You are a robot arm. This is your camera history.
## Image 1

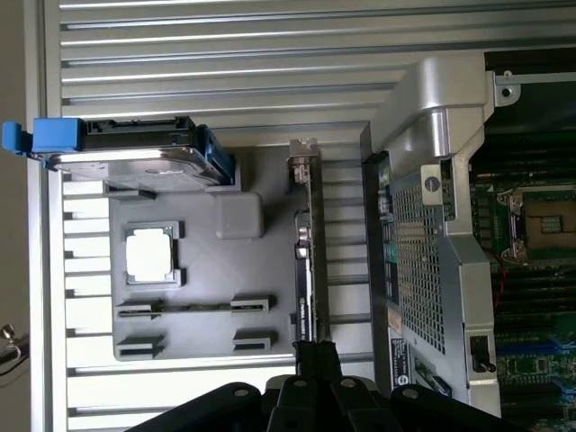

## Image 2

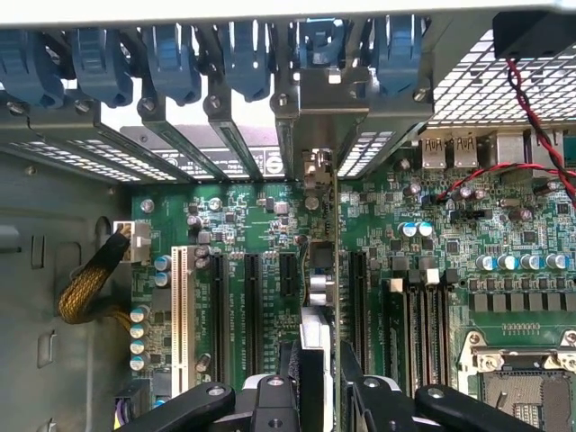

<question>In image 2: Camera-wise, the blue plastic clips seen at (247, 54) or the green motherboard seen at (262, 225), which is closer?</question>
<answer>The blue plastic clips.</answer>
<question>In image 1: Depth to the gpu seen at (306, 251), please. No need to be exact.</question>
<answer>About 28 centimetres.</answer>
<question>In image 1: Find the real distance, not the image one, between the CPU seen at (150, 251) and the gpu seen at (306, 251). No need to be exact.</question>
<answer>About 16 centimetres.</answer>
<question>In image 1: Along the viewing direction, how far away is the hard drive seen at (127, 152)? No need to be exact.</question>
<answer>About 21 centimetres.</answer>
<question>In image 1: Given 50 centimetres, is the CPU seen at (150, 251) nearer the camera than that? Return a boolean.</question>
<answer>True</answer>
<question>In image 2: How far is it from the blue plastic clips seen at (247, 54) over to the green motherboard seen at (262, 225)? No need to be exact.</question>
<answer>About 13 centimetres.</answer>
